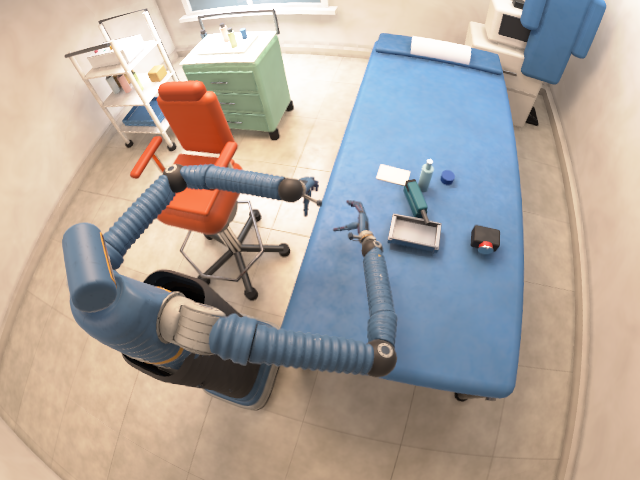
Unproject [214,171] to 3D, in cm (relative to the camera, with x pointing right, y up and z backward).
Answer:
(-38.2, 24.8, -114.9)

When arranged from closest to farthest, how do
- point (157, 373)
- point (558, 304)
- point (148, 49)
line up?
point (157, 373), point (558, 304), point (148, 49)

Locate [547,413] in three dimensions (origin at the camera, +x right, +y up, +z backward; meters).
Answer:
(1.470, -1.121, -1.594)

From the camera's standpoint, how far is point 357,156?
5.667 feet

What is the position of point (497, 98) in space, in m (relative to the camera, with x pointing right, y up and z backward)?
(1.201, 0.957, -1.891)

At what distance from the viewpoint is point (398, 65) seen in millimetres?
2108

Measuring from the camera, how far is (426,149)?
5.624 feet

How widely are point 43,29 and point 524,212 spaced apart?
455.5cm

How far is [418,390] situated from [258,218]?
1.613 meters

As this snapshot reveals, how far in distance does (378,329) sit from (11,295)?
3446mm

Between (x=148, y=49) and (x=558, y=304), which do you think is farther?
(x=148, y=49)

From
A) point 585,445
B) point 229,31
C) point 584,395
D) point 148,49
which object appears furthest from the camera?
point 148,49

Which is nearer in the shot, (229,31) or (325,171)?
(229,31)

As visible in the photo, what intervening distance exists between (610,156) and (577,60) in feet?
3.967

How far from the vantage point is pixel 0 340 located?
204.2cm

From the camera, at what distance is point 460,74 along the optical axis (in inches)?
79.87

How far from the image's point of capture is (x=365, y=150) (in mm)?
1743

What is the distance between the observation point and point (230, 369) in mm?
1333

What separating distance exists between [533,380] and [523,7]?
2.634 m

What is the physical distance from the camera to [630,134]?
145.5 cm

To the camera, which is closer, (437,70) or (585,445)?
(585,445)

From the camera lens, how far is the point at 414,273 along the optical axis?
1398 mm

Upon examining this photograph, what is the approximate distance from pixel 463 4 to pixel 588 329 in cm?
303.0
